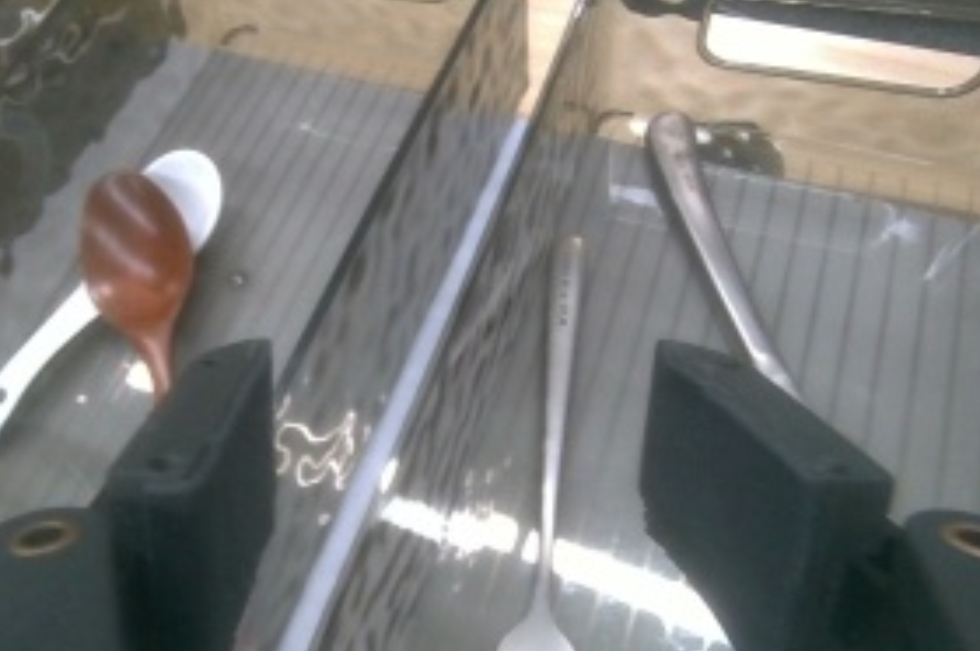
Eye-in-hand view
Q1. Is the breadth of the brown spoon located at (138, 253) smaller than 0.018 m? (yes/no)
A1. No.

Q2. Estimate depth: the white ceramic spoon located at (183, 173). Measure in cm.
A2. Approximately 29.0 cm.

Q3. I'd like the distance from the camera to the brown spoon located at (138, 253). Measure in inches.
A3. Approximately 10.6 in.

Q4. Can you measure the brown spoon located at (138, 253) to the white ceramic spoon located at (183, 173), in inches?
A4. Approximately 1.6 in.

